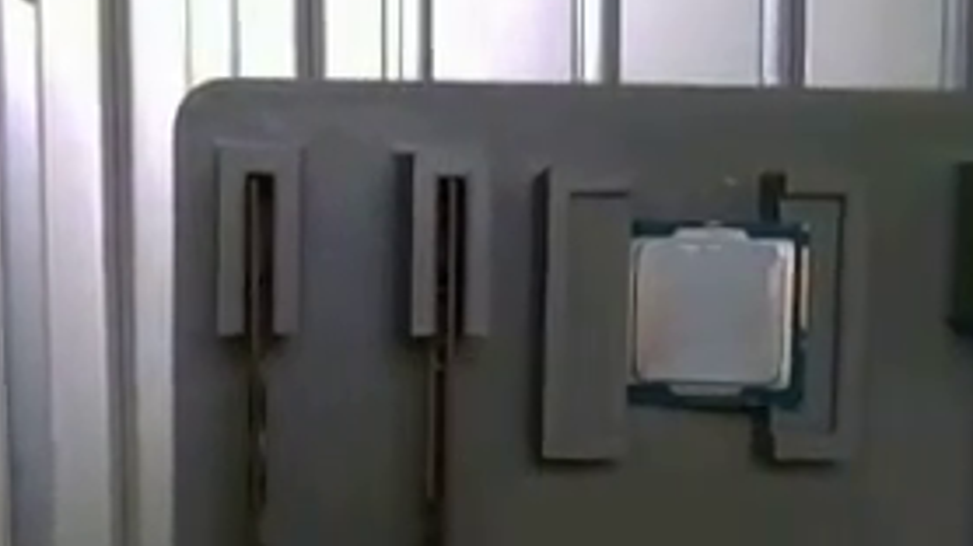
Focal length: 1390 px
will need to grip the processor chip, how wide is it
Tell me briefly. Somewhere near 3.3 cm.
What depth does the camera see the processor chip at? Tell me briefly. Its depth is about 27.5 cm.
